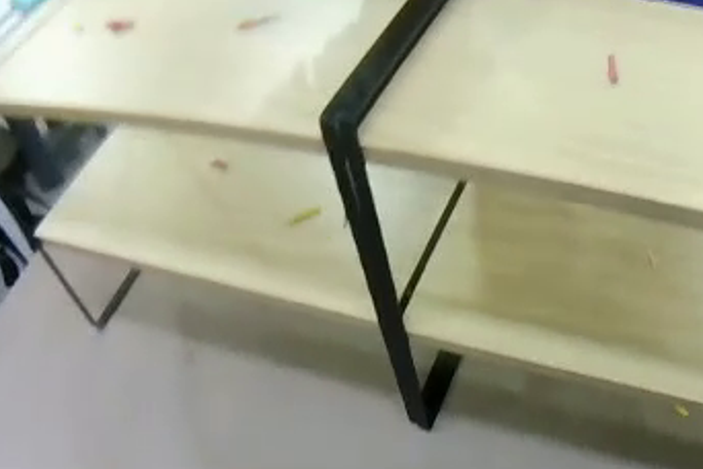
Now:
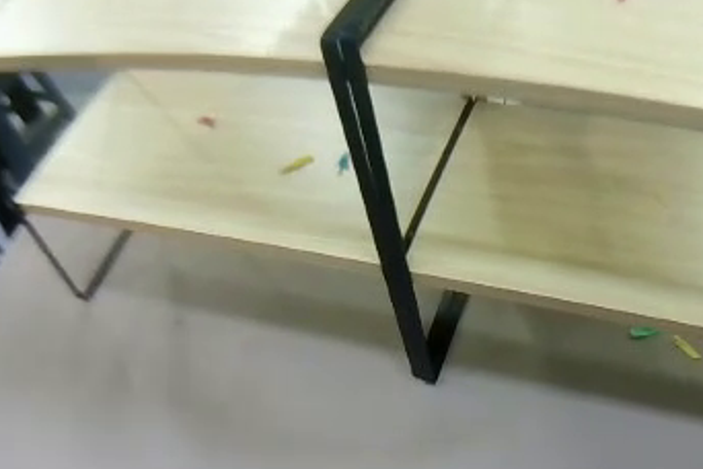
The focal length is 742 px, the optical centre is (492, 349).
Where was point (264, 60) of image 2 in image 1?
[265, 132]
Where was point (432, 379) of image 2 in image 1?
[428, 426]
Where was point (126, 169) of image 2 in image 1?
[140, 209]
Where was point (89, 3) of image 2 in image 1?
[105, 52]
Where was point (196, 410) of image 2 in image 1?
[201, 442]
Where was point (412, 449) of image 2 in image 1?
out of view
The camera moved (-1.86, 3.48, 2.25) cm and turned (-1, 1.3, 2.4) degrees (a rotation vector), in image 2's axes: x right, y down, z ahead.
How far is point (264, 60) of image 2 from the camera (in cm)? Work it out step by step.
Match in image 1: (265, 132)
Lens distortion: too large to triangulate
Depth by eye ≈ 39.2 cm
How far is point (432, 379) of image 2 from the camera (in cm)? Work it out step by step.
Match in image 1: (428, 426)
Lens distortion: small
Without the rotation = (428, 426) rotated by (1, -1.3, -2.4) degrees = (414, 416)
Disparity in y = 416 - 379 = 37 px
Pixels from centre = 416 - 349 = 67 px
Depth = (focal length · move down - pixels from centre · move ahead) / disparity = (742 · 3.48 - 67 · 2.25) / 37 = (2582.16 - 150.75) / 37 = 2431.41 / 37 = 65.7 cm
